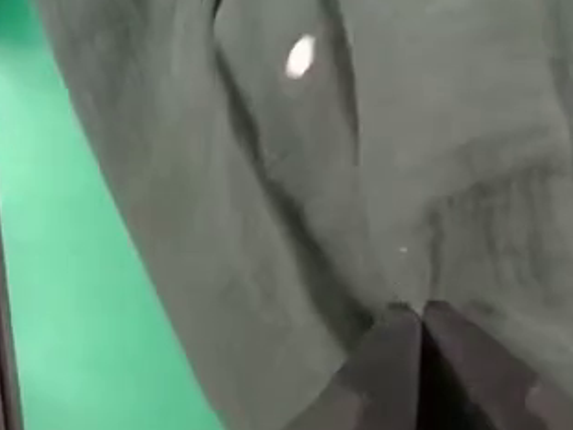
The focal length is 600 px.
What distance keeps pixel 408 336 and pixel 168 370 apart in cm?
25.5

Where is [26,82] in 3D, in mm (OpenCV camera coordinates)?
(-147, -76, 363)

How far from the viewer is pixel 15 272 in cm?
35.3

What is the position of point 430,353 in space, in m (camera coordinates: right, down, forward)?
(0.021, 0.020, 0.085)

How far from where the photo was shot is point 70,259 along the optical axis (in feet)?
1.123

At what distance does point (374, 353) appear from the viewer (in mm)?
79

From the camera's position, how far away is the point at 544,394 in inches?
2.59

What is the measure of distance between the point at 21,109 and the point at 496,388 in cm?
35.2

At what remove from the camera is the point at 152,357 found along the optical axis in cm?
32.2

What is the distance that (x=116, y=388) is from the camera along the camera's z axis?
327 mm

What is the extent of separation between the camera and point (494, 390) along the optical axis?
6.7 cm

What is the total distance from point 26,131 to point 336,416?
0.340 m

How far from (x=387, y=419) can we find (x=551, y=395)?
0.020 m

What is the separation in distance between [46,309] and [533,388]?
12.65 inches

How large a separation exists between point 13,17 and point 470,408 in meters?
0.377

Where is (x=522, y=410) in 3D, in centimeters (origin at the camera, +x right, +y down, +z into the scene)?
(2.6, 2.2, 6.2)

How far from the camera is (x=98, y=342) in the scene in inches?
13.08

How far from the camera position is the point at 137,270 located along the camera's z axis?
33.0cm
